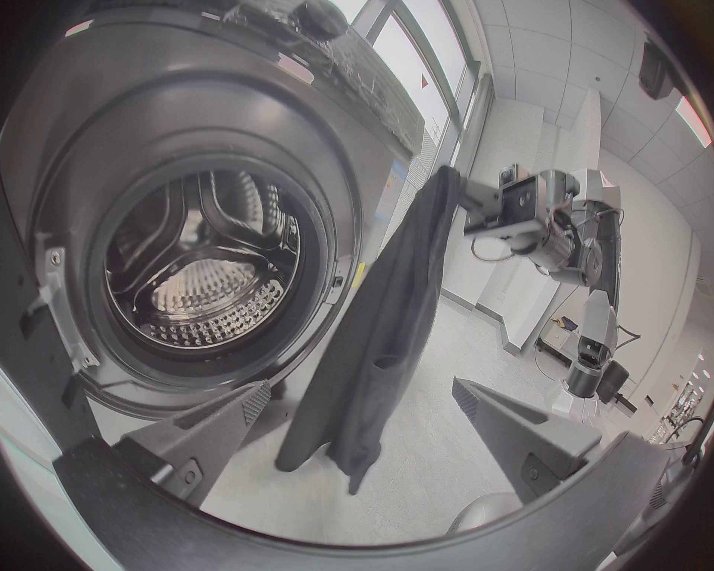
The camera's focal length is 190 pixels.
* **the spot at (271, 406)/the spot at (470, 165) farther from lens:** spot at (470, 165)
* **the spot at (501, 253) z distance from camera (centimeters):** 184.4
* **straight-line distance the spot at (501, 253) to the spot at (267, 411) (centimeters):** 244.6
